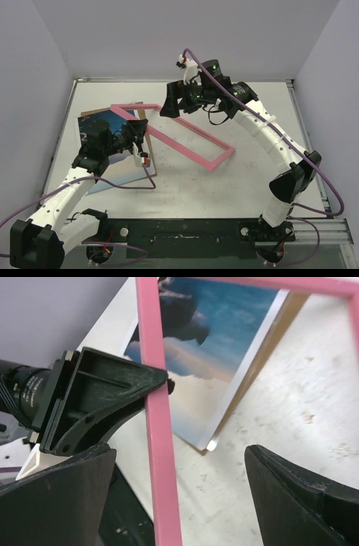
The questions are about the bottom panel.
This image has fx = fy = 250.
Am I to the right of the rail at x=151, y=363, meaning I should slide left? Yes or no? yes
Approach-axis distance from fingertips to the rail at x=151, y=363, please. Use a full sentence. The gripper's remaining advance to be level with the rail at x=151, y=363 is 11.0 centimetres.
